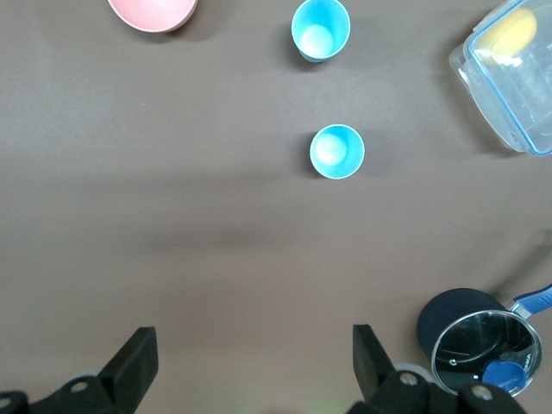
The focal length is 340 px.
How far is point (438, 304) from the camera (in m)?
0.578
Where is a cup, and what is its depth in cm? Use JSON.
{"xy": [321, 23], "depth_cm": 50.6}
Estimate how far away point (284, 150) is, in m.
0.555
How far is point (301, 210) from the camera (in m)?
0.574
